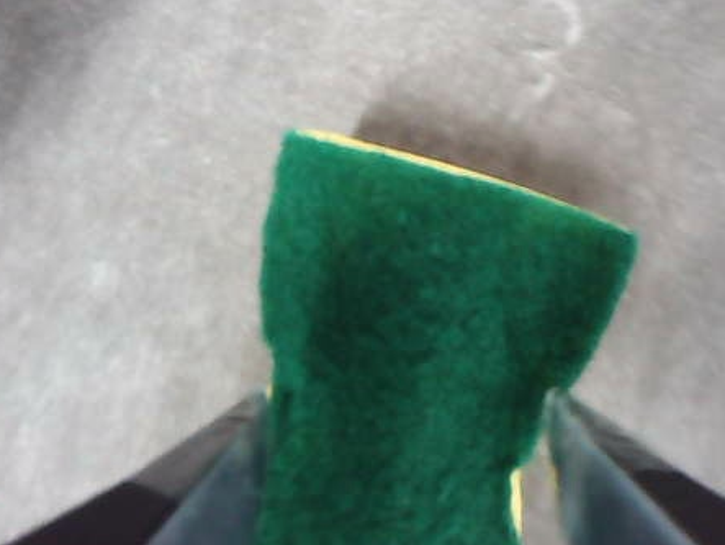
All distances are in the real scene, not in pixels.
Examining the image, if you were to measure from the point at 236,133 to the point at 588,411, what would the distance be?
3.99 inches

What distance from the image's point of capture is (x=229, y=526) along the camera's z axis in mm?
110

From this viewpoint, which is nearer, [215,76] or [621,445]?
[621,445]

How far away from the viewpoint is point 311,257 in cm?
13.2

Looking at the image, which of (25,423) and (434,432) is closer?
(434,432)

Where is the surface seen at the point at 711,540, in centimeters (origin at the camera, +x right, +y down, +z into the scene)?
(3.9, 3.0, 8.2)

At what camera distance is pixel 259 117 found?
0.566 feet

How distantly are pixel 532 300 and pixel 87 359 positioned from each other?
0.108 m

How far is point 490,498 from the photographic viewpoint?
0.431 ft

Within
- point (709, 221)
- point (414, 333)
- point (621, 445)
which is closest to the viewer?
point (621, 445)

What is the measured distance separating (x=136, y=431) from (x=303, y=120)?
8.2 cm

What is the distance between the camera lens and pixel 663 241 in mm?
157

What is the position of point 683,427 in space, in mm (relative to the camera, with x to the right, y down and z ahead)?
(69, 34, 156)

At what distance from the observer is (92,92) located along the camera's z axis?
0.179m

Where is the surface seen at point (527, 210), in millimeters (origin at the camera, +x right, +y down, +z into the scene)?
(29, -11, 126)

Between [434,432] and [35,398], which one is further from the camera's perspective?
[35,398]

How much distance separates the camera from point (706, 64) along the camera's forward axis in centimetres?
15.6

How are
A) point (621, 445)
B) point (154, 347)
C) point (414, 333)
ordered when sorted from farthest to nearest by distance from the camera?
point (154, 347) > point (414, 333) > point (621, 445)

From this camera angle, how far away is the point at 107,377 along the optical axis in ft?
0.584

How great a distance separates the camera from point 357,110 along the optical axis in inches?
6.63

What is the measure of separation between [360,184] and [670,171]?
0.241ft
